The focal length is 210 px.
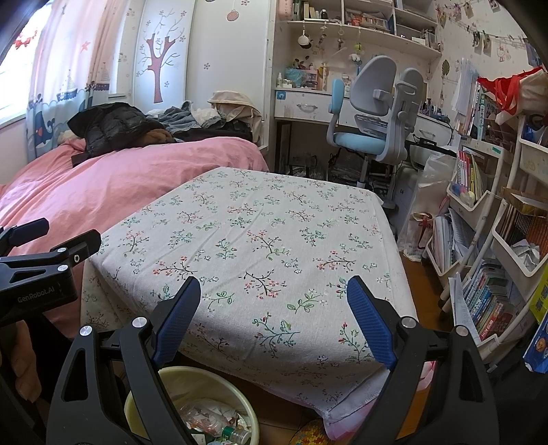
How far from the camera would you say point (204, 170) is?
609mm

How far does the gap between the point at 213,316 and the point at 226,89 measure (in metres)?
1.42

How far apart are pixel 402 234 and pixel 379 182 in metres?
0.55

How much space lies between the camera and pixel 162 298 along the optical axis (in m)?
0.21

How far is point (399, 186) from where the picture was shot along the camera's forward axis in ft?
3.73

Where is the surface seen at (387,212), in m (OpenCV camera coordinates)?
(0.744, -0.066, 1.222)

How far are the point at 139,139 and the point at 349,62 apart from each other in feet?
5.42

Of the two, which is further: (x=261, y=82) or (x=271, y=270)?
(x=261, y=82)

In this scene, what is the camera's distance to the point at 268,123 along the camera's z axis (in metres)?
1.20

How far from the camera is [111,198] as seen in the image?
0.35 m

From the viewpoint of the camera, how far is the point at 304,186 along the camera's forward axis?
1.806 ft

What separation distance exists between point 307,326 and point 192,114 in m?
1.23

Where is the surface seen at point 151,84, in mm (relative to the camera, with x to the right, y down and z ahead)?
(-990, -1127, 1242)

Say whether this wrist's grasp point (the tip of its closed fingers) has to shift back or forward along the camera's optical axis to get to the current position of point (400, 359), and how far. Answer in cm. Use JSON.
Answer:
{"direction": "back", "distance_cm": 8.0}

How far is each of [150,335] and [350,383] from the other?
24.2cm

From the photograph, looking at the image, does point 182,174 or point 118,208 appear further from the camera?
point 182,174

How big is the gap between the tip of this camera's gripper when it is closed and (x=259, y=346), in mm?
103

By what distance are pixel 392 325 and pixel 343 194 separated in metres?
0.48

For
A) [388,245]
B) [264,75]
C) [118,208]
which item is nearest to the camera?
[388,245]

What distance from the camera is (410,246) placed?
95.2 cm

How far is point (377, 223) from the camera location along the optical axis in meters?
0.39

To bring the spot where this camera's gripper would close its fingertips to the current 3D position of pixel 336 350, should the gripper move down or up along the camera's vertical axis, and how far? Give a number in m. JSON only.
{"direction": "down", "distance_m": 0.086}

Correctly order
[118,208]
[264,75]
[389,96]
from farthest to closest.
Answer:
[264,75] → [389,96] → [118,208]

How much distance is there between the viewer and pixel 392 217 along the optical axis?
3.883ft

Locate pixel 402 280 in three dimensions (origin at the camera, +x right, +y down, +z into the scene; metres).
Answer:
(0.179, 0.080, 0.242)

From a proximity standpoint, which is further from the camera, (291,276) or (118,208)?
(118,208)

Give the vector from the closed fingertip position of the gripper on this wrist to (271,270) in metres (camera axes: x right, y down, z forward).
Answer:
(-0.002, 0.025, 0.135)
